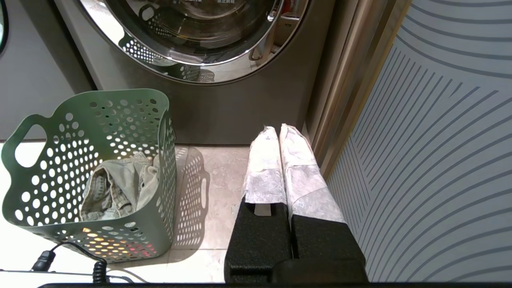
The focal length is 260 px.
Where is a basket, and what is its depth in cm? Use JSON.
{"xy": [120, 116], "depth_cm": 71.9}
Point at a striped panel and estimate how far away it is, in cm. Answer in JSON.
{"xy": [440, 140], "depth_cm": 28.6}
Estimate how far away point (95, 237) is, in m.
0.51
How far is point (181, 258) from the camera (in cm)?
66.7
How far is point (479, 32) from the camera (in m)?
0.24
